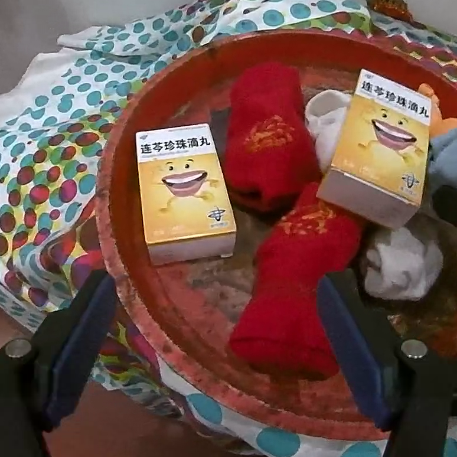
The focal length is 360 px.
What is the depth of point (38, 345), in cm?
7.1
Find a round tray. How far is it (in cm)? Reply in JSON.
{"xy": [186, 309], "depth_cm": 19.6}
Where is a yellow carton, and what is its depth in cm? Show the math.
Position in the image: (183, 196)
Endpoints: (140, 199), (225, 188)
Size in the image = √((225 - 140)² + (199 - 188)²) = 86 px
True size ≈ 5.0 cm
Distance = focal length · true size / size in the image = 360 · 5.0 / 86 = 20.9 cm
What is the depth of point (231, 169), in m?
0.228
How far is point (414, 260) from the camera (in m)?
0.175
